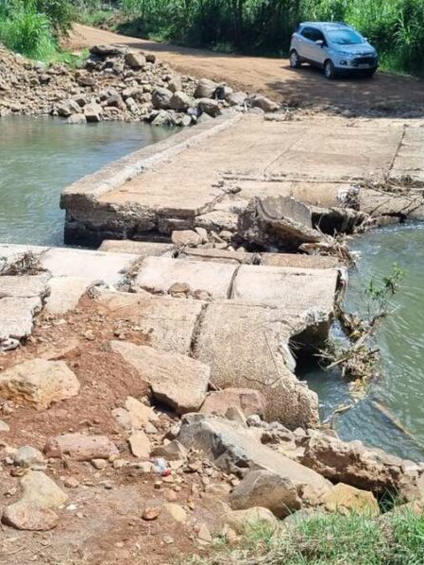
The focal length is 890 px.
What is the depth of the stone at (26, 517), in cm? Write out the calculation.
Endpoints: (1, 513), (59, 518)
Real size ≈ 23.8 cm
Size in pixels = √((59 − 1)² + (518 − 513)²) = 58 px
Distance = focal length × real size ÷ size in pixels = 890 × 23.8 ÷ 58 = 365.2 cm
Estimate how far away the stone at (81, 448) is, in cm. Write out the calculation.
Endpoints: (46, 444), (119, 452)
Real size ≈ 36.3 cm
Size in pixels = √((119 − 46)² + (452 − 444)²) = 73 px
Distance = focal length × real size ÷ size in pixels = 890 × 36.3 ÷ 73 = 442.6 cm
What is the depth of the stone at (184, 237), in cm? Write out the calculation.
Endpoints: (170, 237), (202, 237)
Real size ≈ 32.2 cm
Size in pixels = 202 − 170 = 32 px
Distance = focal length × real size ÷ size in pixels = 890 × 32.2 ÷ 32 = 895.6 cm
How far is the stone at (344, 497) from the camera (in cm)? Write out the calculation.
Endpoints: (317, 500), (379, 505)
Real size ≈ 28.2 cm
Size in pixels = √((379 − 317)² + (505 − 500)²) = 62 px
Distance = focal length × real size ÷ size in pixels = 890 × 28.2 ÷ 62 = 404.8 cm
